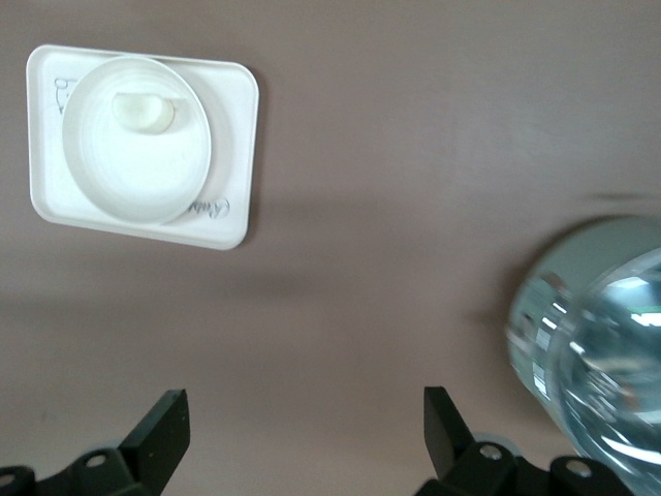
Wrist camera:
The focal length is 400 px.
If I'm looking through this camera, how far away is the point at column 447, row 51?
roughly 0.427 m

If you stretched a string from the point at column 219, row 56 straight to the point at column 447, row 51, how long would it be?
roughly 0.259 m

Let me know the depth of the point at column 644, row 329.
roughly 0.411 m

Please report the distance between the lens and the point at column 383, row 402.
roughly 0.515 m

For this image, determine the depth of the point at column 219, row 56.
roughly 0.465 m

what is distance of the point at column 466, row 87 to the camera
roughly 0.430 m

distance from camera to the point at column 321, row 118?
roughly 0.461 m

